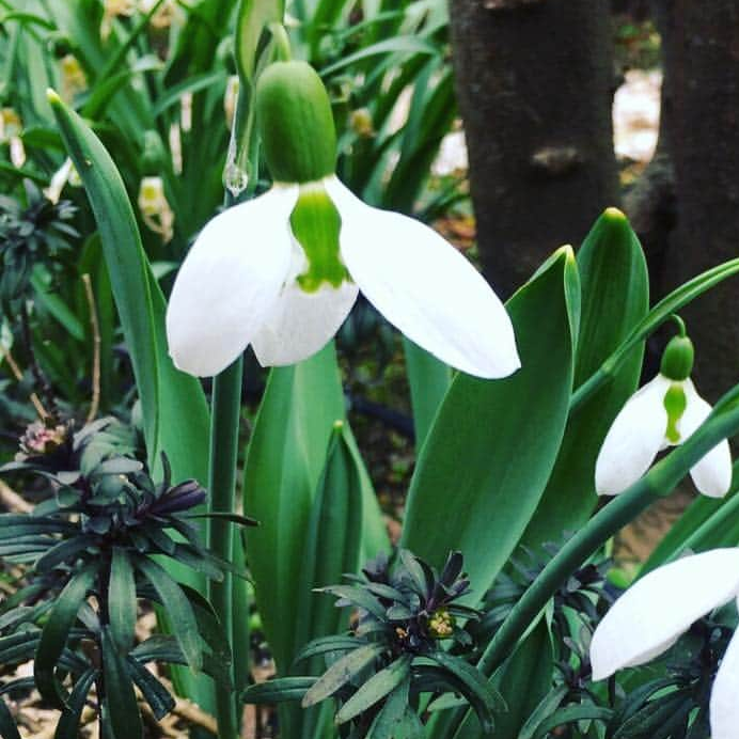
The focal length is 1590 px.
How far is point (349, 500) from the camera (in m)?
0.254
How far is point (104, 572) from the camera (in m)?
0.188
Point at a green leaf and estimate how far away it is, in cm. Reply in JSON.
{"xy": [140, 310], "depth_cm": 21.9}
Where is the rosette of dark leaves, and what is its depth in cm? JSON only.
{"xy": [388, 684], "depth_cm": 19.1}
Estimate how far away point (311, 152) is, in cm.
16.3
